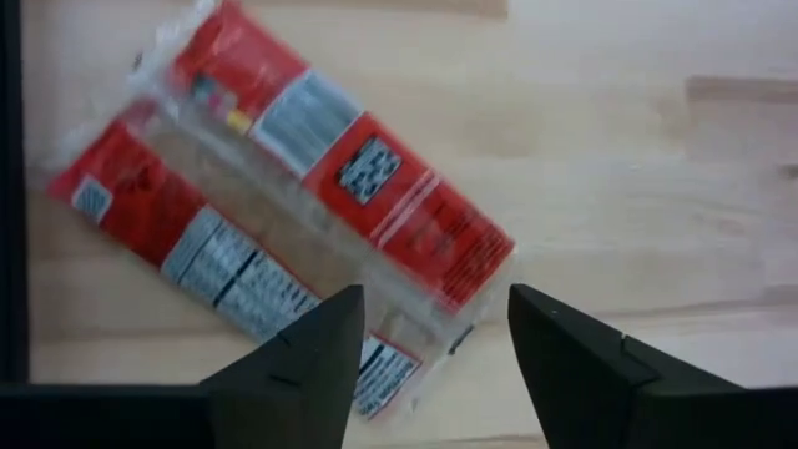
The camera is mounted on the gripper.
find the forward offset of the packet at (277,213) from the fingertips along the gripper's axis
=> I'd say 5.2 centimeters.
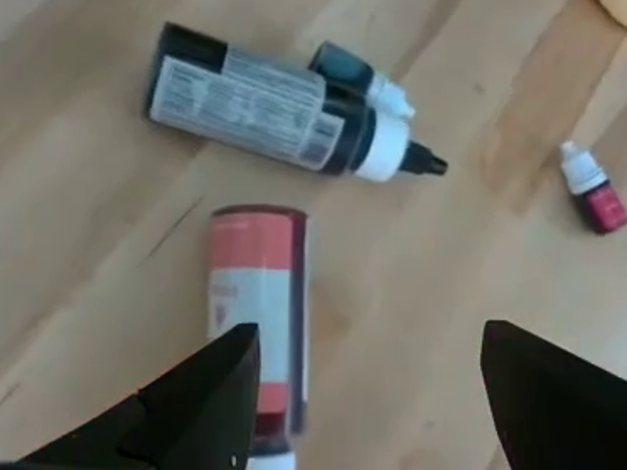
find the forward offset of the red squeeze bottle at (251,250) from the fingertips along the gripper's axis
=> I'd say 7.6 centimeters.
